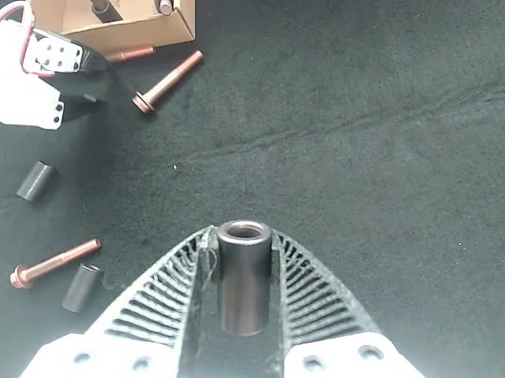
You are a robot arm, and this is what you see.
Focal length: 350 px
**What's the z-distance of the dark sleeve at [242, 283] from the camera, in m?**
Somewhere near 0.124 meters.

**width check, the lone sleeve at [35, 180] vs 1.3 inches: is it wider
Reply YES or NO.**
NO

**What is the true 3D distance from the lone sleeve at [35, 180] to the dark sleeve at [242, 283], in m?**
My estimate is 0.268 meters.

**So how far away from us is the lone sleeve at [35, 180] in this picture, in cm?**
Maybe 31.0 centimeters.

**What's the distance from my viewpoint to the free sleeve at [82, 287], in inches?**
Estimated at 10.6 inches.

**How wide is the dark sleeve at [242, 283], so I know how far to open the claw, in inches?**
Close to 0.7 inches.

